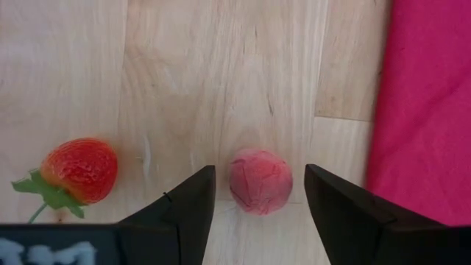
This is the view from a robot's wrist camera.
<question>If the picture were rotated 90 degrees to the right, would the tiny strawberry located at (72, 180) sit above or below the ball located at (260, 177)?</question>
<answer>above</answer>
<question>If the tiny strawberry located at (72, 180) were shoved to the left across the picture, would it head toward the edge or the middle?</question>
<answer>the edge</answer>
